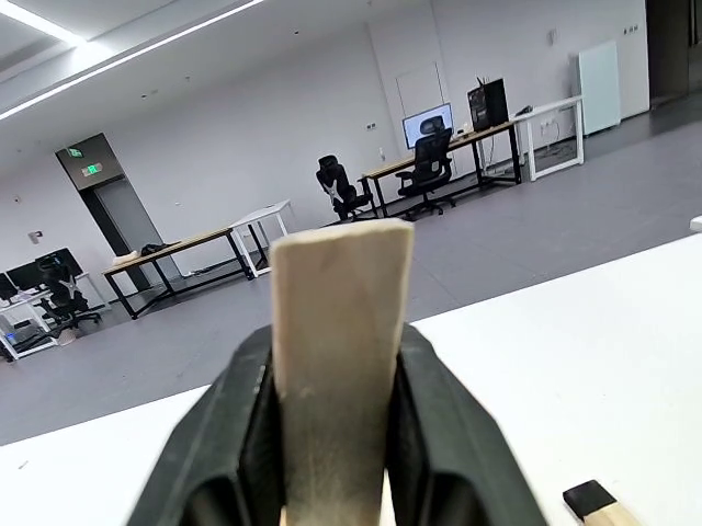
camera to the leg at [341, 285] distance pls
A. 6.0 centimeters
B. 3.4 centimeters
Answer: A. 6.0 centimeters
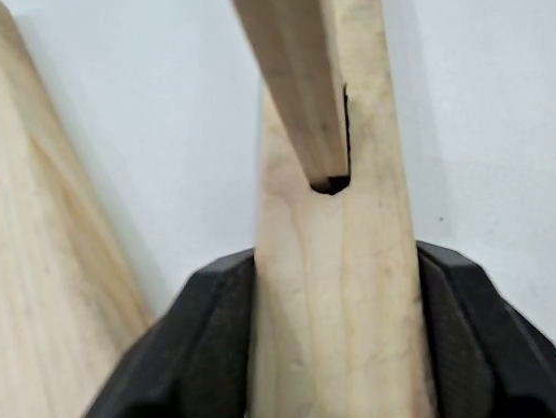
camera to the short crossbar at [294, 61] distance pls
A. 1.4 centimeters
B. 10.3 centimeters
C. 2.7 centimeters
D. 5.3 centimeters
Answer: D. 5.3 centimeters
